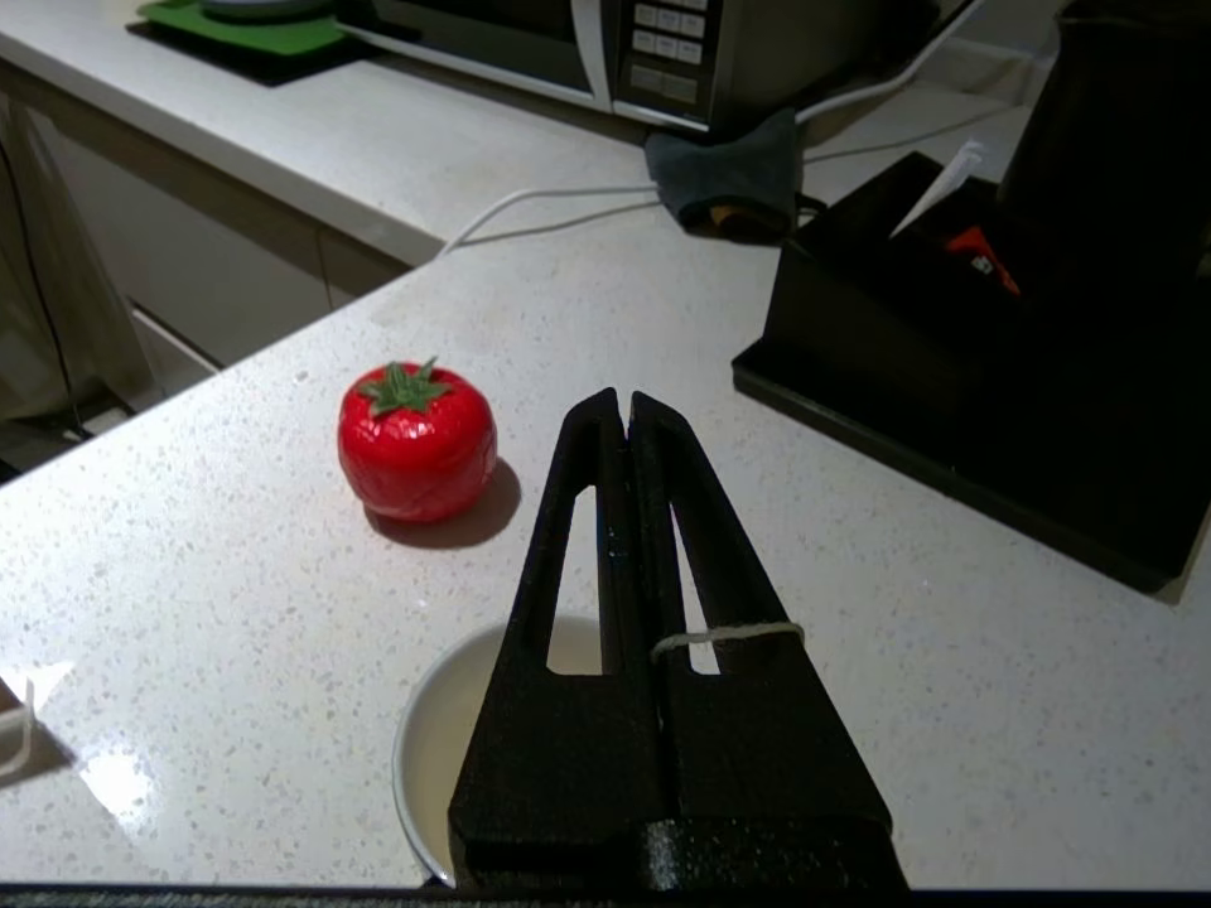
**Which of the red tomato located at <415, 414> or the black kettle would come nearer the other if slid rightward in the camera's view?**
The red tomato

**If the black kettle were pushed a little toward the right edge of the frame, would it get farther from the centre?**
Yes

